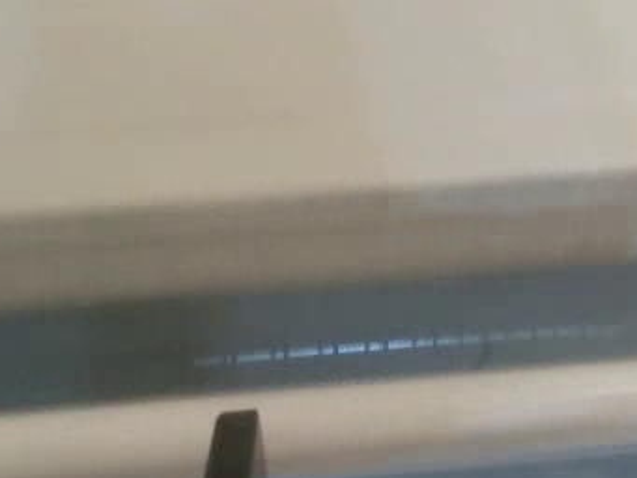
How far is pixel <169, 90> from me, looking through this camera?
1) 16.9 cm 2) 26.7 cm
2
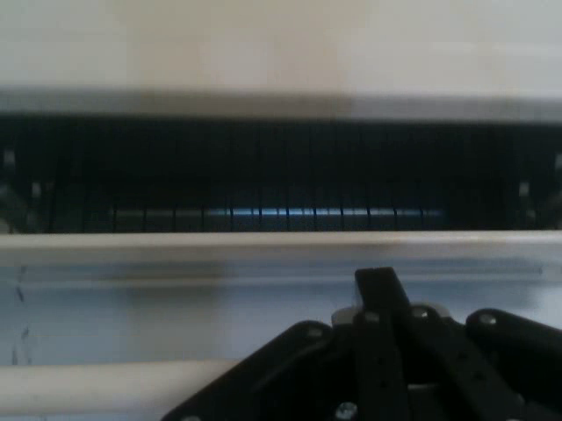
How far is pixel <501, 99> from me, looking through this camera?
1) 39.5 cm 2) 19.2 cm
2
